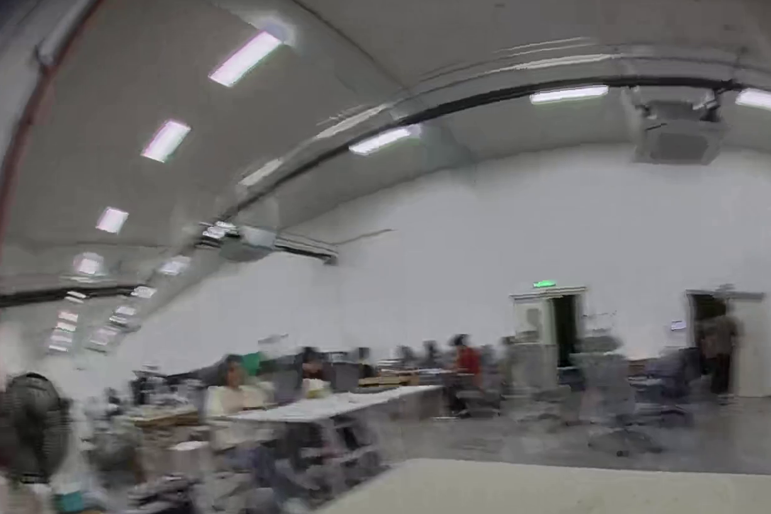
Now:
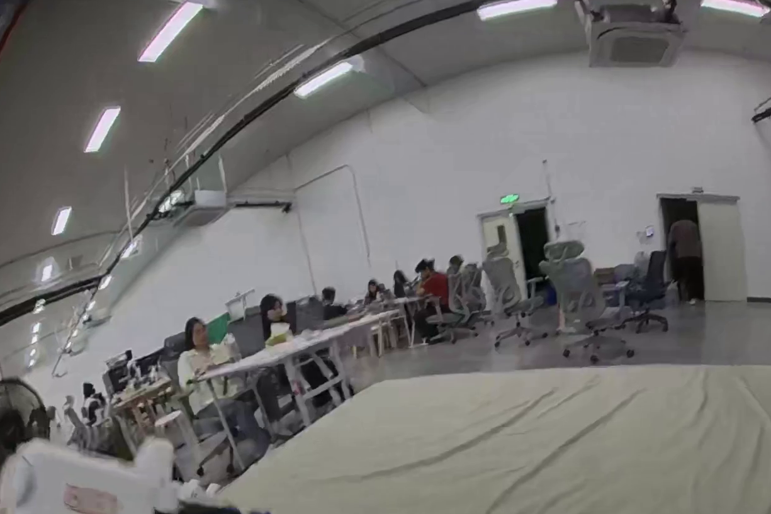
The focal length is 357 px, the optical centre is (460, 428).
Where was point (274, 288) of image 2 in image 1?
[310, 339]
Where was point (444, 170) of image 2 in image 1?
[487, 247]
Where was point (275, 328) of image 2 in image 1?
[312, 382]
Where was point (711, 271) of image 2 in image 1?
[737, 368]
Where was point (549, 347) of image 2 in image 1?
[575, 436]
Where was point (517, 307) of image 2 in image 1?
[548, 394]
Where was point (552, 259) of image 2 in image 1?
[586, 352]
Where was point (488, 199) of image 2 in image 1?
[524, 283]
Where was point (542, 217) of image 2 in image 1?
[574, 303]
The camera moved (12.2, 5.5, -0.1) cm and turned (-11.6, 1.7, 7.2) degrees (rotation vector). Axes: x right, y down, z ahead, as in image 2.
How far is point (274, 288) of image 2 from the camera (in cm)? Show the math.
Match in image 1: (310, 339)
Lens distortion: too large to triangulate
Depth: about 856.4 cm
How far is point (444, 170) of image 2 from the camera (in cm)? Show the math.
Match in image 1: (487, 247)
Lens distortion: too large to triangulate
Depth: about 607.1 cm
